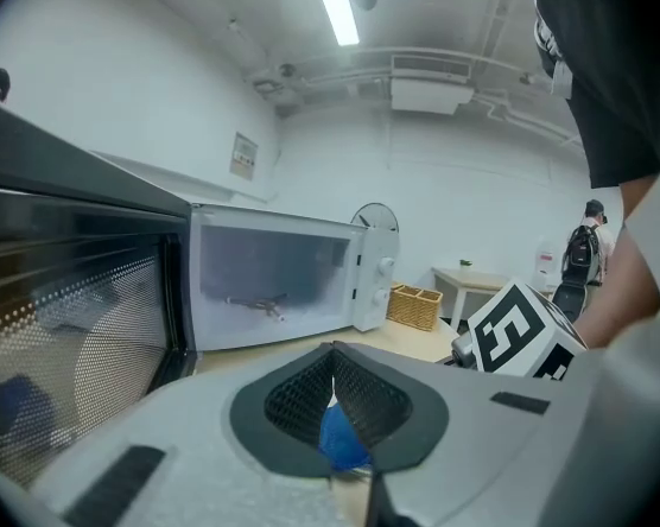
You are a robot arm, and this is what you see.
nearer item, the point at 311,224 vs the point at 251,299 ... the point at 311,224
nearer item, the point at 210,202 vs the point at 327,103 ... the point at 210,202
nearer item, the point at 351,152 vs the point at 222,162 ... the point at 222,162
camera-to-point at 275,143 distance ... 2.48 m
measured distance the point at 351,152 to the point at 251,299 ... 2.49 m
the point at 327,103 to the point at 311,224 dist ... 2.96 m
